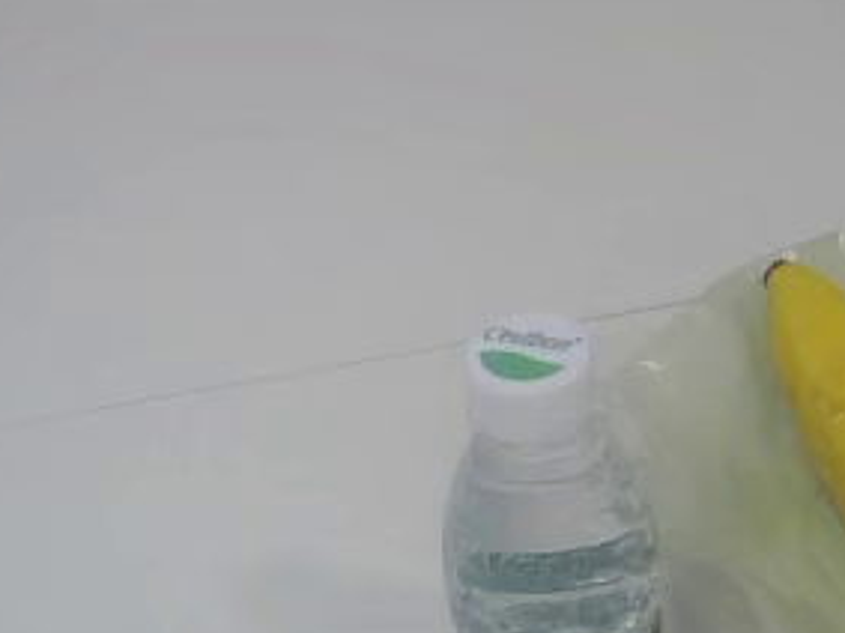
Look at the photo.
### Which is narrower in reality: the white cap near (532, 371) or the bottle near (553, 568)?
The white cap

### In this photo, which way must the bottle near (553, 568) travel vertically to reach the white cap near (532, 371): up or down?
Up

### Does the bottle near (553, 568) have to shift right or left so it's in the horizontal middle of the photo?
Left

